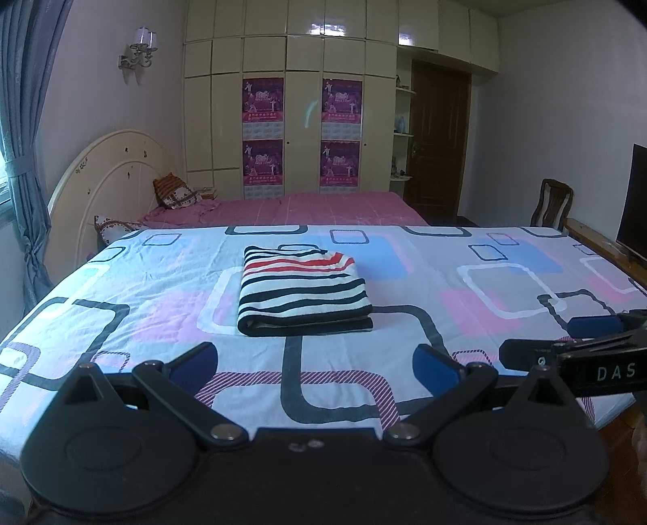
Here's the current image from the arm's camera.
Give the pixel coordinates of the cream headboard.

(105, 181)

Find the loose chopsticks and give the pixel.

no loose chopsticks in this image

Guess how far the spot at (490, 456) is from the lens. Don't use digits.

five centimetres

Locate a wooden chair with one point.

(552, 201)

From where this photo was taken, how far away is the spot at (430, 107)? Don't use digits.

two hundred ninety-five centimetres

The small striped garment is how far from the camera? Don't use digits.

fifty centimetres

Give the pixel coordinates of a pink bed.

(315, 205)

